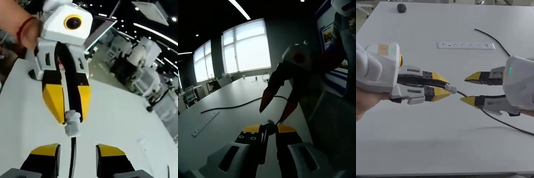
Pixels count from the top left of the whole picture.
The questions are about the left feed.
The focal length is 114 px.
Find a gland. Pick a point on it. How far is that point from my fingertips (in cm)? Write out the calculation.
Where the fingertips would meet: at (77, 142), depth ≈ 12.5 cm
Gland: at (72, 120), depth ≈ 12.9 cm
Forward = object depth - fingertip depth = 12.9 - 12.5 = 0.4 cm
Right of the fingertips ≈ -0.7 cm
Down from the fingertips ≈ -2.6 cm
Straight-line distance = √(forward² + right² + down²) = √(0.4² + (-0.7)² + (-2.6)²) = 2.7 cm
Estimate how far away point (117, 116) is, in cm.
53.3
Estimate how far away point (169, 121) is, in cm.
79.0
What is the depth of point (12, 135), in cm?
24.0
